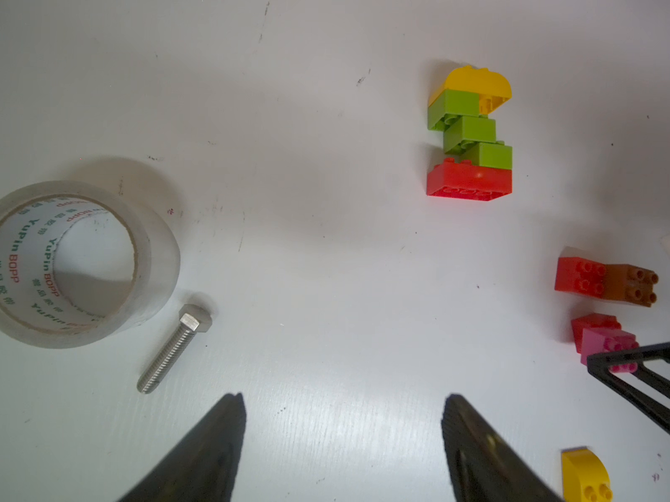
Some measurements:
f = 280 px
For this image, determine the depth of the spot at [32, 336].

Roughly 169 mm.

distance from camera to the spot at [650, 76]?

Roughly 303 mm.

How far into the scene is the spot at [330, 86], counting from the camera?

Roughly 250 mm.

